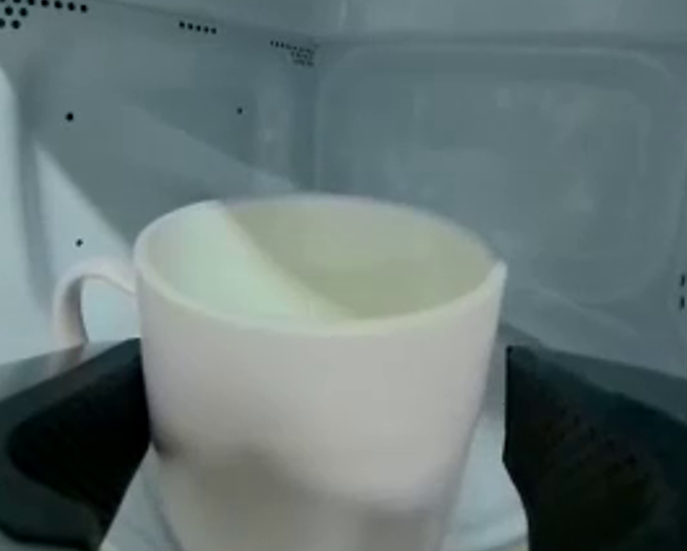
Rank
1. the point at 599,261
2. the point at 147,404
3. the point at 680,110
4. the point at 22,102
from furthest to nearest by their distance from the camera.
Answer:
the point at 599,261 > the point at 680,110 > the point at 22,102 > the point at 147,404

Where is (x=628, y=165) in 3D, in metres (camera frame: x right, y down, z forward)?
(0.186, -0.061, 0.217)

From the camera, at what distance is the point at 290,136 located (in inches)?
12.04

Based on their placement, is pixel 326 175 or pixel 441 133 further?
pixel 326 175

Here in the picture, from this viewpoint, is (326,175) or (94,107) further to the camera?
(326,175)

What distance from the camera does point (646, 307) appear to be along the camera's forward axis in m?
0.234

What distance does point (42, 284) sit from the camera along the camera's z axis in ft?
0.537

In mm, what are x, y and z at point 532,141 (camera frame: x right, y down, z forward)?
(134, -88, 249)

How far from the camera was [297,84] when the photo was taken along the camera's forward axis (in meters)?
0.290

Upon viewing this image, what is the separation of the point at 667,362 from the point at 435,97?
0.249m

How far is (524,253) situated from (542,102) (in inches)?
4.32

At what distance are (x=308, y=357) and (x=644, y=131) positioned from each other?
0.867 feet

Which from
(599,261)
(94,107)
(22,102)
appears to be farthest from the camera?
(599,261)

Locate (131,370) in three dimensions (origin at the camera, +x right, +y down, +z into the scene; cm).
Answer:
(-4.1, 2.0, 7.4)

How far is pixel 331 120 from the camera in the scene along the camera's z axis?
0.318 meters

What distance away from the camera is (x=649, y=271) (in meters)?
0.228

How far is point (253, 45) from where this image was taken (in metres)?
0.241

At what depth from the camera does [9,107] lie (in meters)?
0.116

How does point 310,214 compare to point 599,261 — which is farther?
point 599,261

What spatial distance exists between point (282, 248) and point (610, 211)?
239mm

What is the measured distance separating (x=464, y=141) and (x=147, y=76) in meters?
0.222

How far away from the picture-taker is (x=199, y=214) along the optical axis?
89 mm
